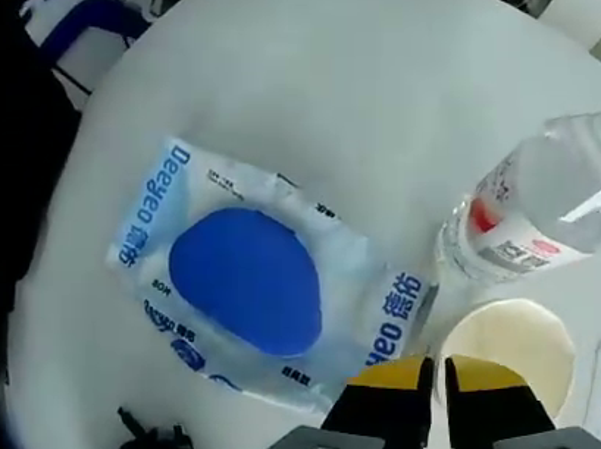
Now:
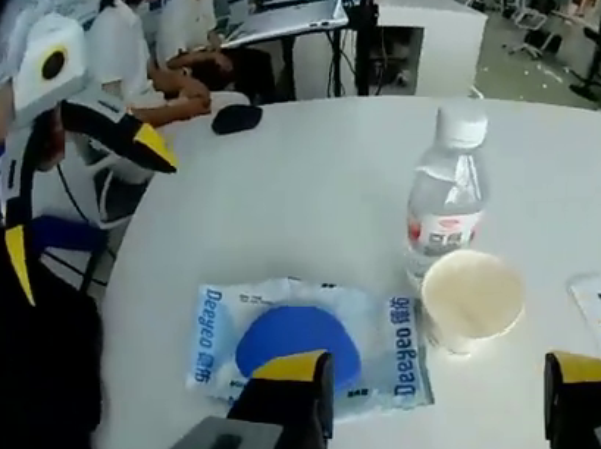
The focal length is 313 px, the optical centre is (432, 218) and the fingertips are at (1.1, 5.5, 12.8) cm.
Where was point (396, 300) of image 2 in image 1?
[404, 278]
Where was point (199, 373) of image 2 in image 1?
[124, 251]
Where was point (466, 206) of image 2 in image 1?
[581, 237]
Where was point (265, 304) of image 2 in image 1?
[234, 196]
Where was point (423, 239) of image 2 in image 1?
[492, 239]
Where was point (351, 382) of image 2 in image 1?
[297, 357]
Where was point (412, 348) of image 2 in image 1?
[391, 359]
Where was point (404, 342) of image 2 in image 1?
[386, 346]
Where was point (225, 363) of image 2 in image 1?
[157, 252]
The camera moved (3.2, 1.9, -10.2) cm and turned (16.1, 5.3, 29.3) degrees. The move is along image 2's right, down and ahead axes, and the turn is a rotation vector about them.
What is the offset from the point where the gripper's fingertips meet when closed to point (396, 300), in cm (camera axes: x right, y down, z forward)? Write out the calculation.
In image 1: (404, 278)
Lens distortion: small
Corrected for the turn = (404, 278) rotated by (-16.1, -5.3, -29.3) degrees = (432, 389)
Shift in y = 389 − 300 = 89 px
Pixels from centre = 389 − 218 = 171 px
Depth = (focal length × move down − pixels from centre × move ahead) ÷ shift = (313 × 1.9 − 171 × (-10.2)) ÷ 89 = (594.7 − (-1744.2)) ÷ 89 = 2338.9 ÷ 89 = 26.3 cm
Right of the camera ≈ -3.2 cm
Down from the camera ≈ 7.1 cm
From the fingertips = (right, down, depth) − fingertips = (-3.2, 7.1, 26.3) − (1.1, 5.5, 12.8) = (-4.3, 1.6, 13.5) cm
Would the fingertips close on that exact spot? no
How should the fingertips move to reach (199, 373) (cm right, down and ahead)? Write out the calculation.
In image 1: (124, 251)
Lens distortion: too large to triangulate
Depth by eye ≈ 19.0 cm
Right of the camera ≈ -20.5 cm
Down from the camera ≈ 13.6 cm
From the fingertips = (right, down, depth) − fingertips = (-20.5, 13.6, 19.0) − (1.1, 5.5, 12.8) = (-21.6, 8.1, 6.2) cm
Would the fingertips close on that exact spot? no
